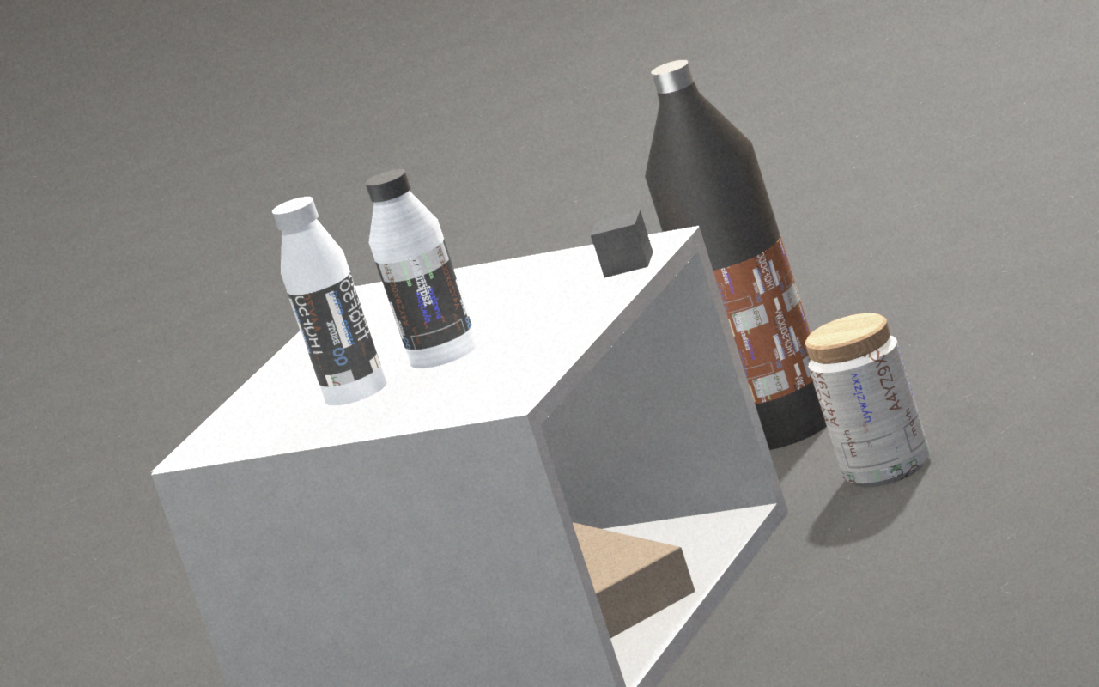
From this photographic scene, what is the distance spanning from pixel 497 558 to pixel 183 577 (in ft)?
2.169

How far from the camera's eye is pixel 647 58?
16.241 feet

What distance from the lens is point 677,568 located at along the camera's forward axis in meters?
3.360

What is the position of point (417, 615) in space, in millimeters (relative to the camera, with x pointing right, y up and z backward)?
(-92, -190, -3241)

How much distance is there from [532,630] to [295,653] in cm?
18.9

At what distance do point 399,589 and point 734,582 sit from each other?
0.961ft

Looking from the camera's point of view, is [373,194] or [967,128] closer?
[373,194]

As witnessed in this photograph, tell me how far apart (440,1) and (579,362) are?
7.648ft

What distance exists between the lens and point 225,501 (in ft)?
10.705

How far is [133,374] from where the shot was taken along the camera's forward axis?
4412mm

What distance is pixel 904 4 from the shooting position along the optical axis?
4833mm

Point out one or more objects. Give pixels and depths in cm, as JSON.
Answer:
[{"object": "jar", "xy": [866, 400], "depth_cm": 347.4}, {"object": "bottle", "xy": [738, 247], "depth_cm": 360.4}]

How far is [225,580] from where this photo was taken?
3.290 m

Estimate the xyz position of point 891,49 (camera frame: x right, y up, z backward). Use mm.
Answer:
(346, 297, -4681)

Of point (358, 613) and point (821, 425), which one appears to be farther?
point (821, 425)

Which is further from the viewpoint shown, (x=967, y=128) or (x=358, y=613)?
(x=967, y=128)

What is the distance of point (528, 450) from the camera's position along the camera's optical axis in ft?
10.348

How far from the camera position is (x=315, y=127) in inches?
201.44
